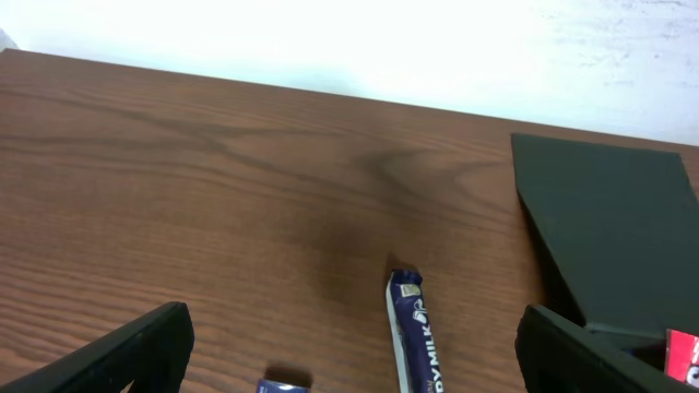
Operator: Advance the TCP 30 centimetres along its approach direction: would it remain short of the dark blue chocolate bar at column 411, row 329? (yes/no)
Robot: No
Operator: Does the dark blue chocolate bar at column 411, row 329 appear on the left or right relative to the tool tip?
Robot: Right
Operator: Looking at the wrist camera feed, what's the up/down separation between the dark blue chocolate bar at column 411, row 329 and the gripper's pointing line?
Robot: Down: 15.4 centimetres
